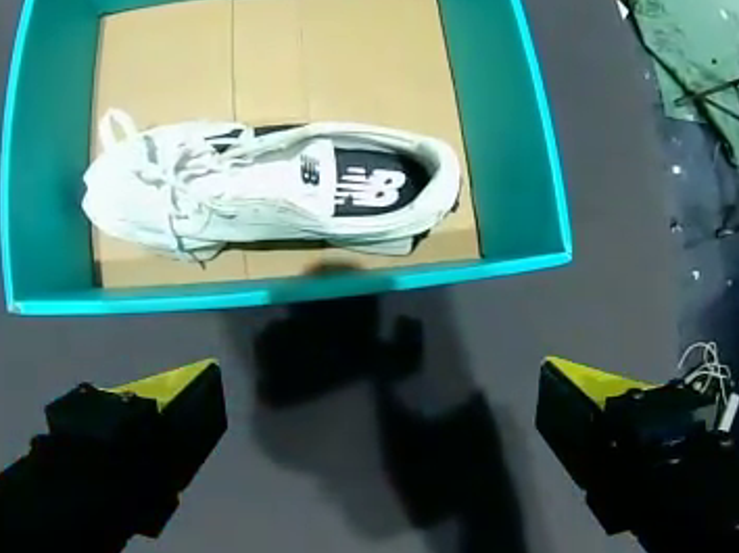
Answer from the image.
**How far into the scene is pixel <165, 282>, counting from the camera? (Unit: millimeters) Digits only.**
354

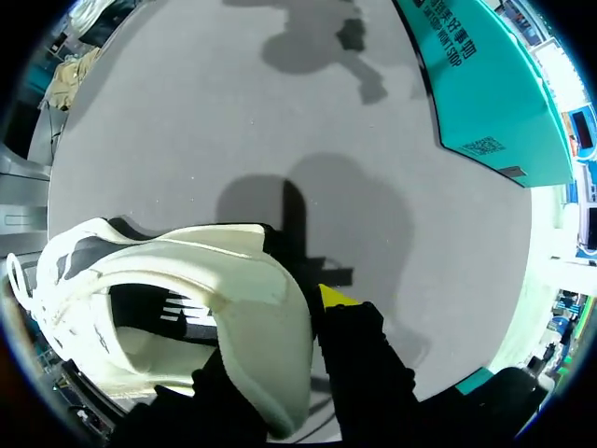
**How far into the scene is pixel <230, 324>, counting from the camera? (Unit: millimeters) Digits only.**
65

